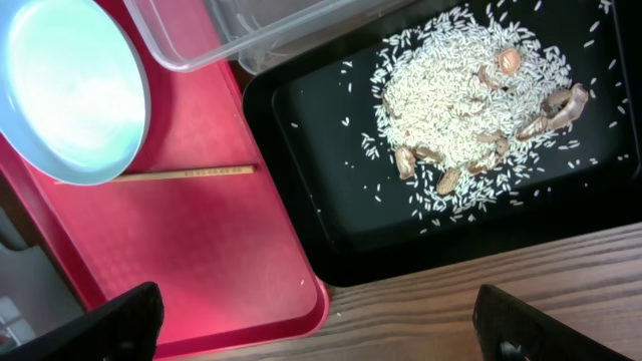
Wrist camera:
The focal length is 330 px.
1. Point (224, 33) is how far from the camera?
25.9 cm, roughly.
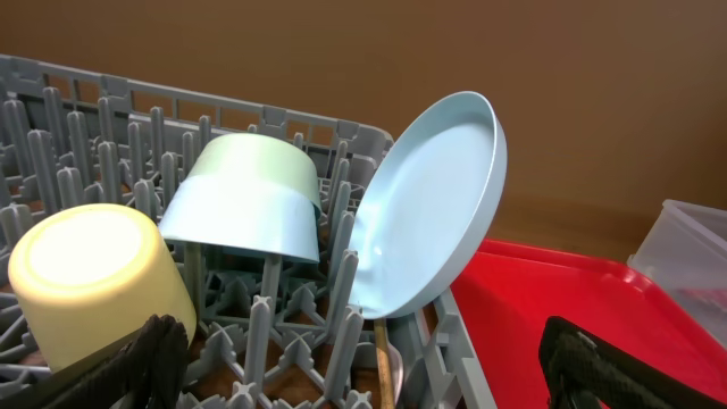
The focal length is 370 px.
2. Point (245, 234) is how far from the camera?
22.3 cm, roughly.
